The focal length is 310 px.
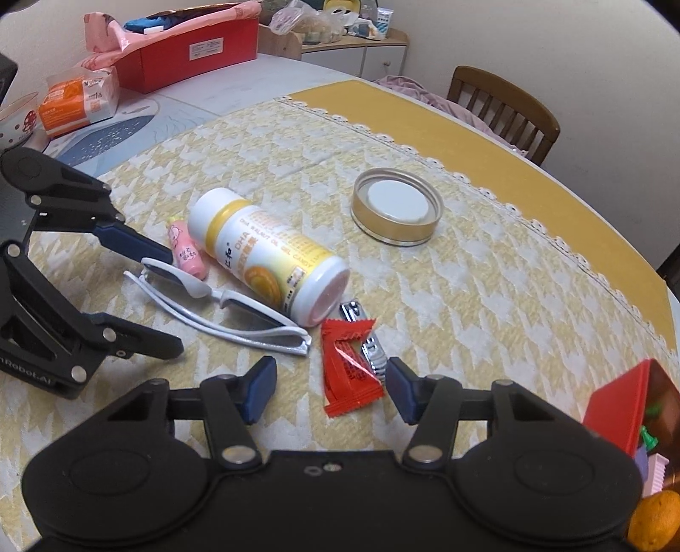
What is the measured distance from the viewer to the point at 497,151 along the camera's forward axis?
0.393 metres

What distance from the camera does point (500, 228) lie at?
0.924 ft

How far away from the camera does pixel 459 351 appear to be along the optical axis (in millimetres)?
196

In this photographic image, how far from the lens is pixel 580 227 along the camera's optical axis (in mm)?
318

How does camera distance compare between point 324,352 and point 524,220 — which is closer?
point 324,352

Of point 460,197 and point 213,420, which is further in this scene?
point 460,197

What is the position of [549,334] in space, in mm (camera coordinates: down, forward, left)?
(36, 213, -177)

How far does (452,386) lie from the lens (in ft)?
0.307

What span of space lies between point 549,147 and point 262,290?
922 mm

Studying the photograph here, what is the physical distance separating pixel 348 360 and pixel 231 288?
0.093 meters

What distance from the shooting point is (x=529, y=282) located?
0.244 meters

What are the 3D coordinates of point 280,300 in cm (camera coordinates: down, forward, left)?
(0.6, 16.9, 2.8)

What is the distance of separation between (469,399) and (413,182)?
226 millimetres

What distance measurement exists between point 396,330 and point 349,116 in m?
0.320

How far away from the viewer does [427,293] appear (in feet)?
0.727

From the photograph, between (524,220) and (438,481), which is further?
(524,220)

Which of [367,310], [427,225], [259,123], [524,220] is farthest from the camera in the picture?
[259,123]

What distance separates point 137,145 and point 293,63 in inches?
16.31

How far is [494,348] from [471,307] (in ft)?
0.118

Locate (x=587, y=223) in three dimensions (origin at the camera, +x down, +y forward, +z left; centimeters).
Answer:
(-9.3, 33.1, -35.8)

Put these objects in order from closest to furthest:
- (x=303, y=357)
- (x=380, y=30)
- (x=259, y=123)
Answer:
(x=303, y=357), (x=259, y=123), (x=380, y=30)

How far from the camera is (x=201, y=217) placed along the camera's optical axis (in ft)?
0.608

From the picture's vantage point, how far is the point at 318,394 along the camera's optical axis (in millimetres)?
170
